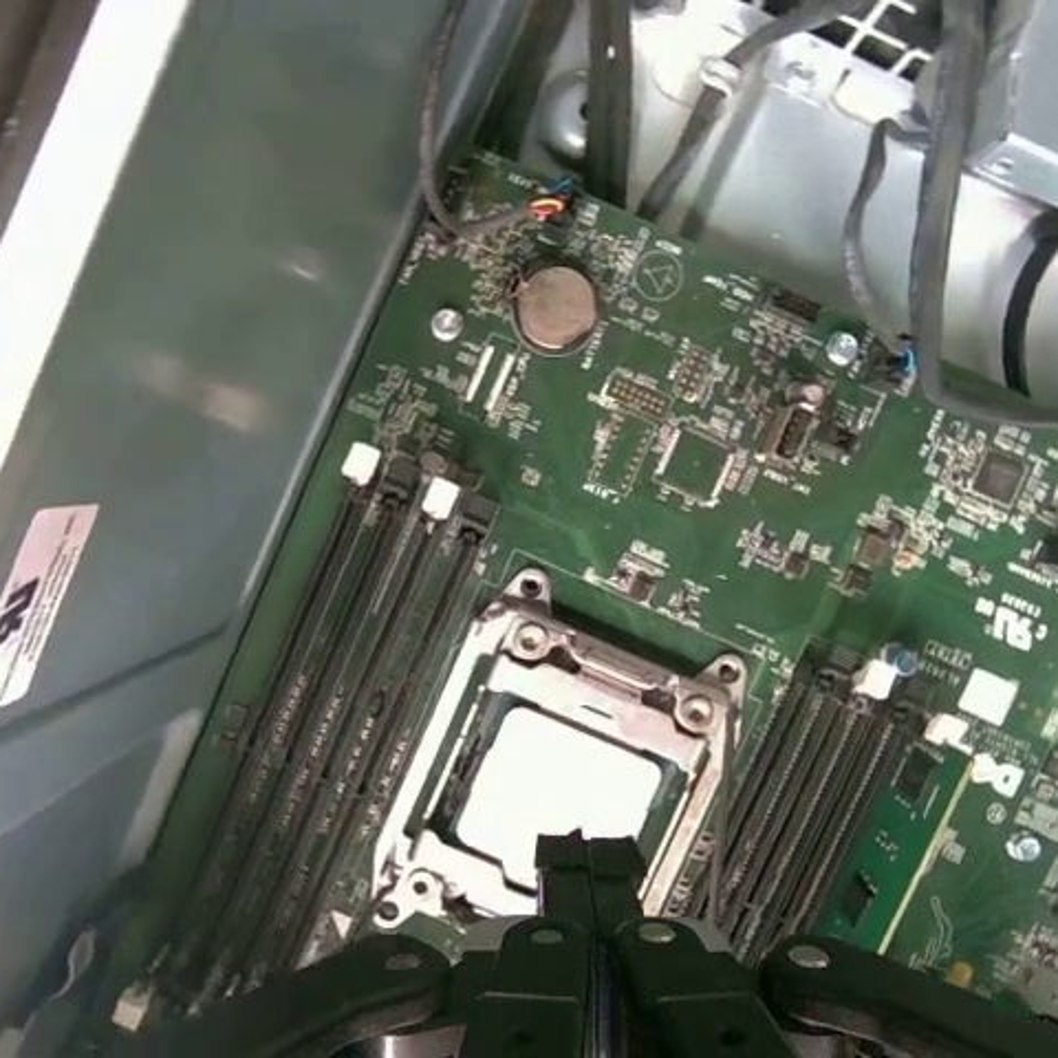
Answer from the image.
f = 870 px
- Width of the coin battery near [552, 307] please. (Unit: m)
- approx. 0.020 m
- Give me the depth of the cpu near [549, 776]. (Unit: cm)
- approx. 22.4 cm
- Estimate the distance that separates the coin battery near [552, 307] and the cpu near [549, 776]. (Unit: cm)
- approx. 11.9 cm
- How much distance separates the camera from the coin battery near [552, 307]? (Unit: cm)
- approx. 21.9 cm
